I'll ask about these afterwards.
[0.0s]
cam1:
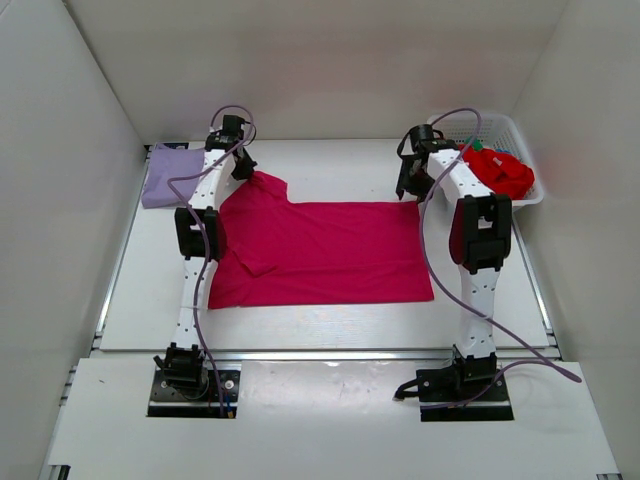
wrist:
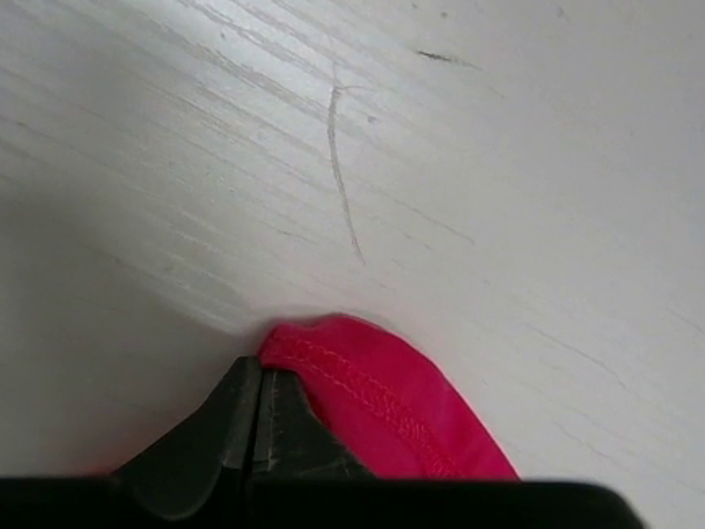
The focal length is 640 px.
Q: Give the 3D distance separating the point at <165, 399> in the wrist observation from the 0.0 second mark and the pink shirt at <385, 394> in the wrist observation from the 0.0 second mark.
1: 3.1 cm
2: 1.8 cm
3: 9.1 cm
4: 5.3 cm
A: 4: 5.3 cm
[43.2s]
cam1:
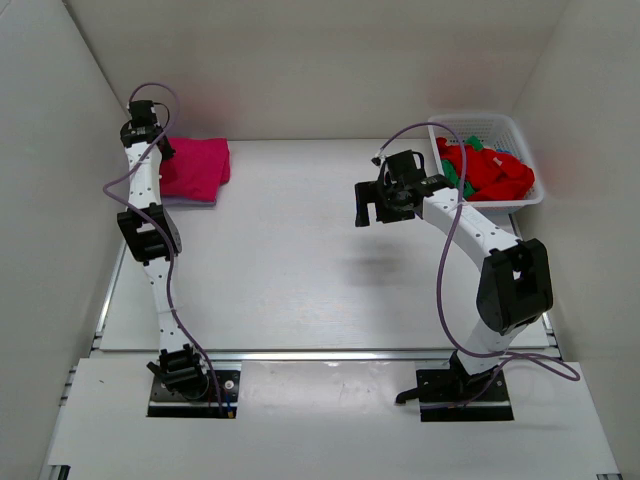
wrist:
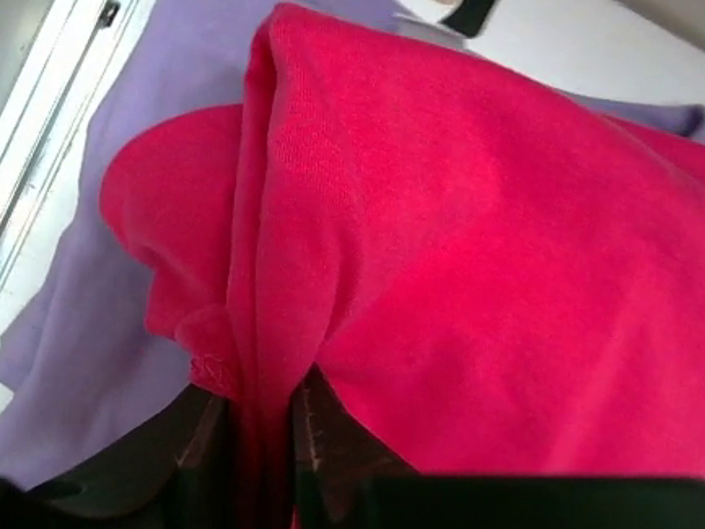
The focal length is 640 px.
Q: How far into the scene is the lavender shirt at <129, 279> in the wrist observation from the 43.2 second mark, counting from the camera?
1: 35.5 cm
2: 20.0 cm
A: 2: 20.0 cm
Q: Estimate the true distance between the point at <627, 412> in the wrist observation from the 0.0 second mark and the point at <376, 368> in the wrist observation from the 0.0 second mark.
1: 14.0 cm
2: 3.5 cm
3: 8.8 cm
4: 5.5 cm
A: 3: 8.8 cm
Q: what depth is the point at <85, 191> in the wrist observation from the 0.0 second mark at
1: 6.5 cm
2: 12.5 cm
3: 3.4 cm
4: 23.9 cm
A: 2: 12.5 cm
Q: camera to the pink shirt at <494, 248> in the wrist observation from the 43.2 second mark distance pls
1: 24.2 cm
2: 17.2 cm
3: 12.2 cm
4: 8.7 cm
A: 2: 17.2 cm
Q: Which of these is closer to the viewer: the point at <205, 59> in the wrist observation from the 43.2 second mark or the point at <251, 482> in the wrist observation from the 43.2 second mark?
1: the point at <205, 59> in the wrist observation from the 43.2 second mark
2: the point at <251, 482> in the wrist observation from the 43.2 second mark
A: 2: the point at <251, 482> in the wrist observation from the 43.2 second mark
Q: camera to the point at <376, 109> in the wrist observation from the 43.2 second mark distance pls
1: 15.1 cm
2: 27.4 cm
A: 1: 15.1 cm
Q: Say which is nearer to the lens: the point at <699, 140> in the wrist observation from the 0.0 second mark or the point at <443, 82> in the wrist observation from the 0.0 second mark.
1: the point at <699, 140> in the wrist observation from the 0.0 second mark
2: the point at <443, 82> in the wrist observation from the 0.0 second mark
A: 2: the point at <443, 82> in the wrist observation from the 0.0 second mark
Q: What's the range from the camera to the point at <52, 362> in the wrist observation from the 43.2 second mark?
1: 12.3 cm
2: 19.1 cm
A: 2: 19.1 cm
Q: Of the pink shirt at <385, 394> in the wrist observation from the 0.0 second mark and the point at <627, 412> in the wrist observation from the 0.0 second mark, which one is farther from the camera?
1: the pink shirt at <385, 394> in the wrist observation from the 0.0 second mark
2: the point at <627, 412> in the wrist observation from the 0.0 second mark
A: 2: the point at <627, 412> in the wrist observation from the 0.0 second mark
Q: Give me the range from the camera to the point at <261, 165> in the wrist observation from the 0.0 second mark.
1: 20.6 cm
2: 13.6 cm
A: 2: 13.6 cm
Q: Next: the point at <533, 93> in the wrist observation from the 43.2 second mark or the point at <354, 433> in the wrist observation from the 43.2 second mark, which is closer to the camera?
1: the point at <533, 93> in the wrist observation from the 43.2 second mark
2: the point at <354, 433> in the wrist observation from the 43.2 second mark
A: 2: the point at <354, 433> in the wrist observation from the 43.2 second mark
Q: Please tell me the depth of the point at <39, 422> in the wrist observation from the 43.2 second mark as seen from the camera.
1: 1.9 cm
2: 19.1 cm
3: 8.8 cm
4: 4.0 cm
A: 2: 19.1 cm
